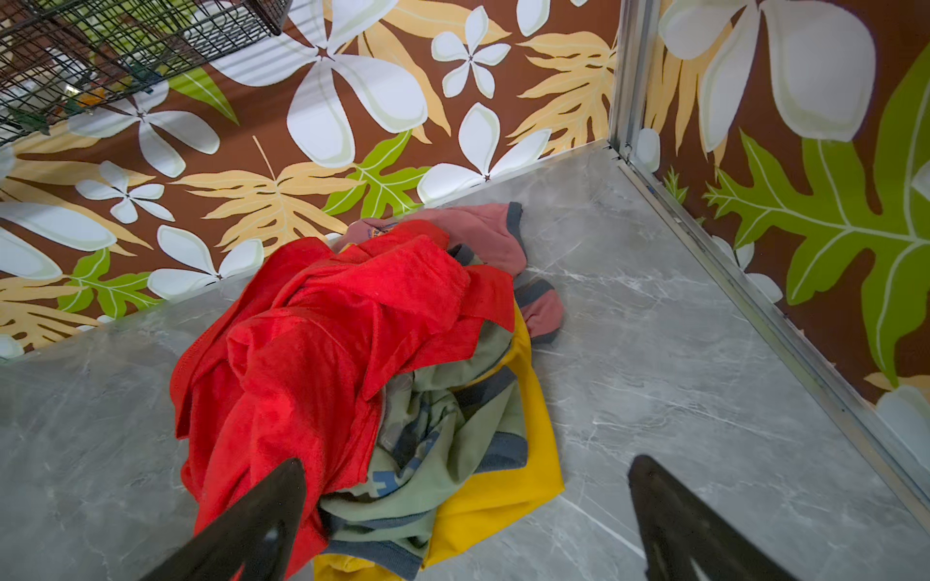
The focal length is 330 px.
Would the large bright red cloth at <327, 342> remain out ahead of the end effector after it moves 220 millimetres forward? No.
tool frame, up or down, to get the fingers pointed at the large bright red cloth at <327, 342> down
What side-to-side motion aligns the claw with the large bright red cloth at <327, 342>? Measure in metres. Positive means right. -0.083
